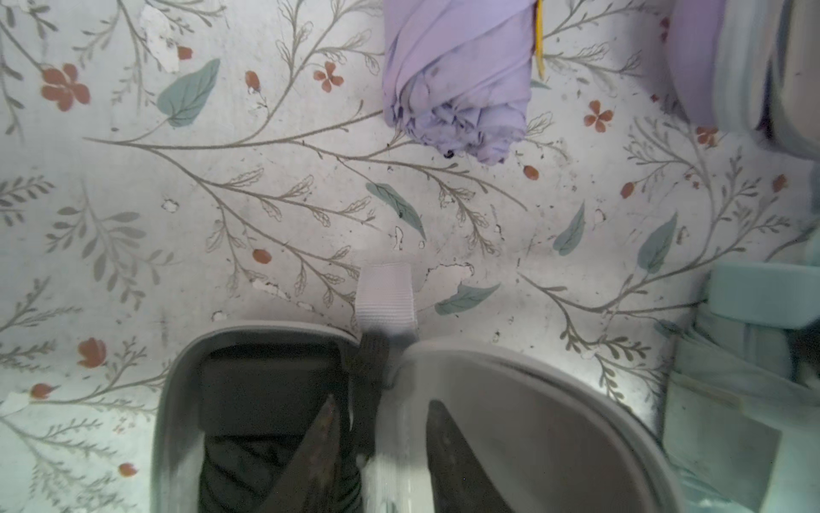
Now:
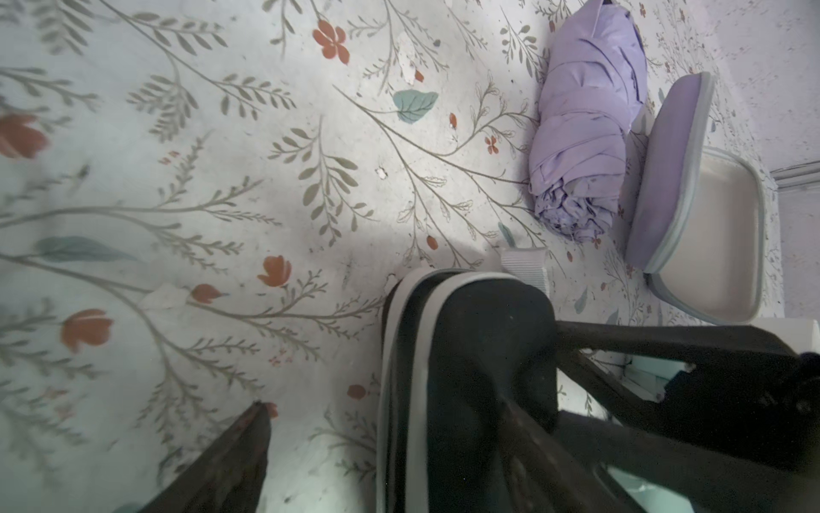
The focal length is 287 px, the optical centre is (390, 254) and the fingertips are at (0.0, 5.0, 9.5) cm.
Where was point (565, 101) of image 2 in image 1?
out of view
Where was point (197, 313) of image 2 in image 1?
[42, 408]
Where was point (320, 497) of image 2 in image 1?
out of view
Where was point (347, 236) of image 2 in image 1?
[151, 292]
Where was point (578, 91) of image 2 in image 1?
out of view
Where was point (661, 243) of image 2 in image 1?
[716, 78]
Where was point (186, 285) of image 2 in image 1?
[25, 389]
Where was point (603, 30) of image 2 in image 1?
out of view
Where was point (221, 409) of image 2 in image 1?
[88, 475]
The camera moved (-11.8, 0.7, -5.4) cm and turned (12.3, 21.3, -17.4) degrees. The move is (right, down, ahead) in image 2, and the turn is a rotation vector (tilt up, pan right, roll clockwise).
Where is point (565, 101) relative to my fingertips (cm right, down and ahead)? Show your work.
Same point in image 1: out of view, so can't triangulate
Depth ~ 18.7 cm
Right of the camera ~ 11.5 cm
Down from the camera ~ -9.4 cm
From the fingertips = (right, down, depth) - fingertips = (11.5, -9.4, 18.7) - (0.0, 5.0, 9.5) = (11.5, -14.4, 9.2) cm
Would the fingertips close on that exact spot? no
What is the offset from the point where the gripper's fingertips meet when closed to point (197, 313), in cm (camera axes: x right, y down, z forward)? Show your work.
Same point in image 1: (42, 408)
Lens distortion: small
Corrected for the turn = (42, 408) rotated by (-12.3, -21.3, 17.4) degrees = (-820, 444)
Disparity in x = -820 - 197 = -1017 px
Pixels from centre = -820 - 390 = -1210 px
Depth = (focal length * move right - pixels from centre * move ahead) / disparity = (287 * (-11.8) - (-1210) * (-5.4)) / (-1017) = (-3386.6 - 6534) / (-1017) = -9920.6 / (-1017) = 9.8 cm
Right of the camera = (x - centre x) * depth / focal length = (197 - 390) * 9.8 / 287 = -6.6 cm
Down from the camera = (y - centre y) * depth / focal length = (313 - 254) * 9.8 / 287 = 2.0 cm
From the fingertips = (right, down, depth) - fingertips = (-6.6, 2.0, 9.8) - (0.0, 5.0, 9.5) = (-6.6, -3.0, 0.3) cm
Would the fingertips close on that exact spot? no
